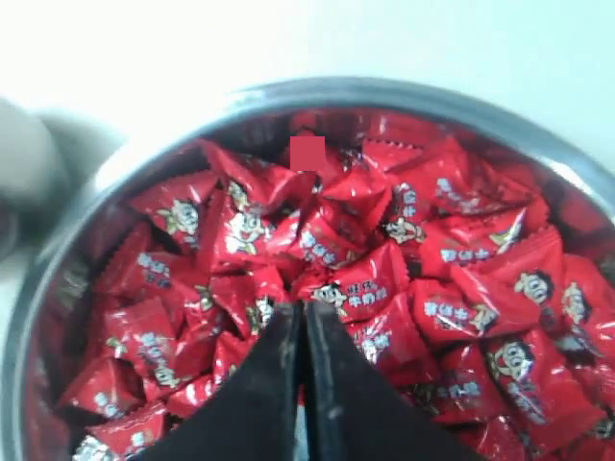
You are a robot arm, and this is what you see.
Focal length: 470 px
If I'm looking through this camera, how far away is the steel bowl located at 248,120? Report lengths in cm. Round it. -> 14 centimetres
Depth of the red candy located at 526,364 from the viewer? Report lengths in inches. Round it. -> 6 inches
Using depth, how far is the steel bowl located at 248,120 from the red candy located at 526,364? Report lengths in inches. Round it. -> 4 inches
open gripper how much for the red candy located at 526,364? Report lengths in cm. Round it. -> 2 centimetres
